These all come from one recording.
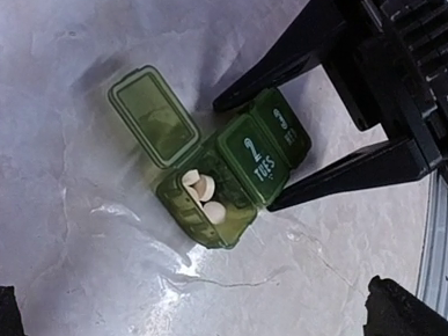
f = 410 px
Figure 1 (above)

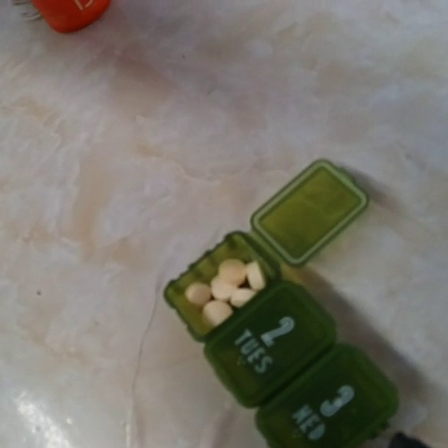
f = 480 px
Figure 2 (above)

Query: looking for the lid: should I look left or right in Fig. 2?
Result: right
